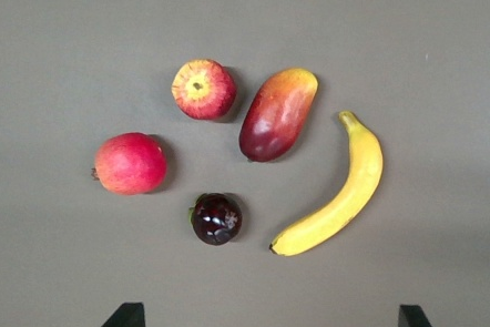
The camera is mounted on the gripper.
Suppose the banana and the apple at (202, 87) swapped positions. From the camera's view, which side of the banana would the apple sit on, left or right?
right
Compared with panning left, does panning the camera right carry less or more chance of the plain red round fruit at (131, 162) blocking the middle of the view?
less
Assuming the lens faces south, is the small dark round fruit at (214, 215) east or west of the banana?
east
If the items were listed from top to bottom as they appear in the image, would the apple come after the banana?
no
